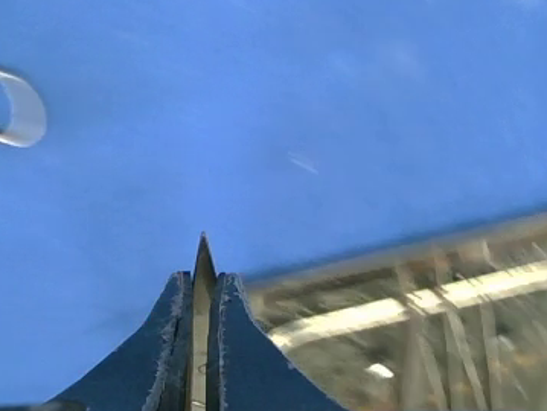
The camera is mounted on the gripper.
<question>Distance of point column 209, row 55 from the lens?
A) 31 cm
B) 21 cm
C) 46 cm</question>
<answer>B</answer>
<question>Distance from camera: which is greater, point column 395, row 84 or point column 444, row 238?
A) point column 444, row 238
B) point column 395, row 84</question>
<answer>A</answer>
<question>Is point column 140, row 9 set back farther from the camera than point column 459, row 134?
A) No
B) Yes</question>
<answer>A</answer>
<question>What distance is point column 489, row 117 from the camera at?
A) 176 cm
B) 90 cm
C) 46 cm
D) 24 cm</question>
<answer>D</answer>
